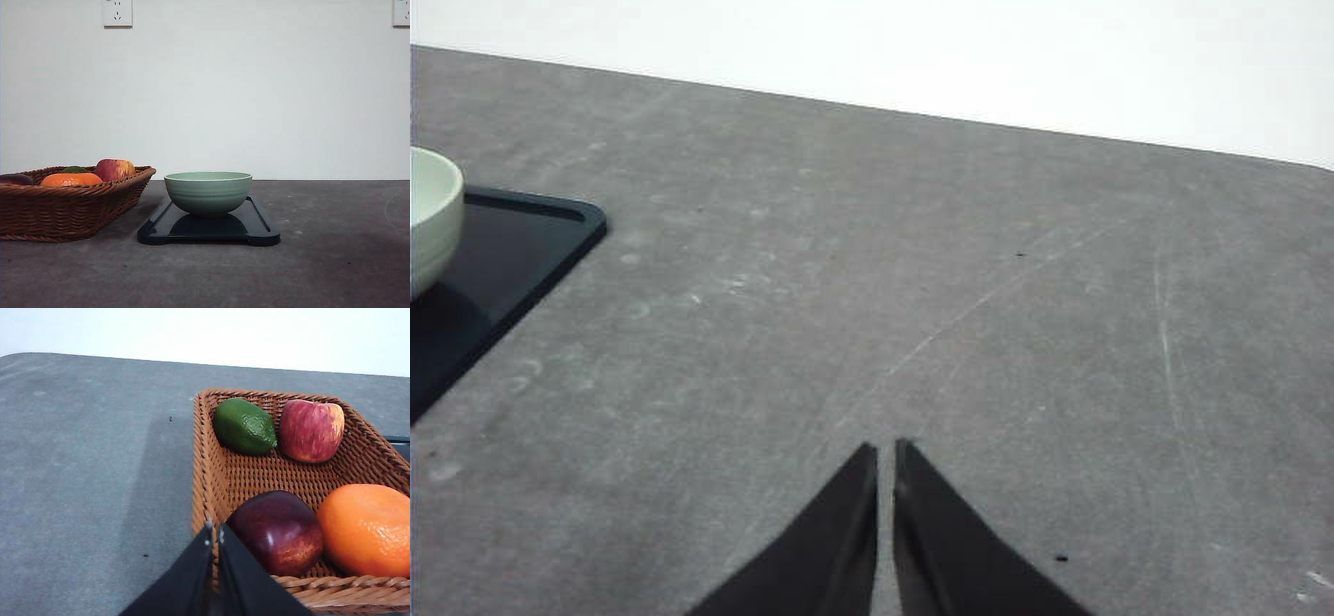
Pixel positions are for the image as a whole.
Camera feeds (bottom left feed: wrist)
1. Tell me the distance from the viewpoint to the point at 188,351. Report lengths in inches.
27.4 in
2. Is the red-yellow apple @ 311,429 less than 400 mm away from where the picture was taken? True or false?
true
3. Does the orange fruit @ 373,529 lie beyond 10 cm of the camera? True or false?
true
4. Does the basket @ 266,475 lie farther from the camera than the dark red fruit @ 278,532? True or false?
true
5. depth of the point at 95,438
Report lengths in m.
0.407 m
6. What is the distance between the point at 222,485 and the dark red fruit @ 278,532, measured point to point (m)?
0.115 m
